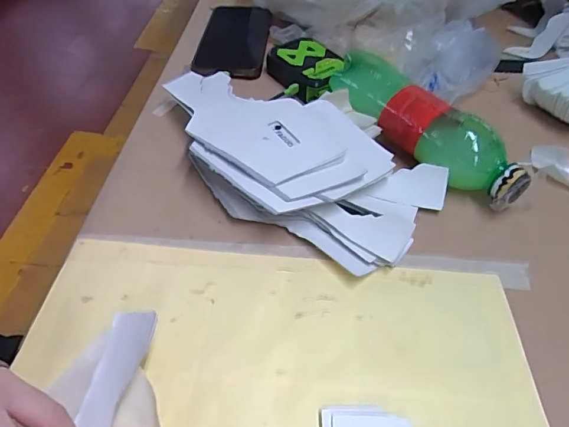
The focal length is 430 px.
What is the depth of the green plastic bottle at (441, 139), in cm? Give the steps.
Edge pixels: (344, 59), (521, 195)
Real size ≈ 20.2 cm
Apparent size = √((521 − 344)² + (195 − 59)²) = 223 px
Depth = focal length × real size ÷ apparent size = 430 × 20.2 ÷ 223 = 39.0 cm
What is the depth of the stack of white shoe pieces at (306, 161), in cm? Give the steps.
Edge pixels: (169, 82), (439, 210)
Real size ≈ 26.2 cm
Apparent size = √((439 − 169)² + (210 − 82)²) = 299 px
Depth = focal length × real size ÷ apparent size = 430 × 26.2 ÷ 299 = 37.7 cm
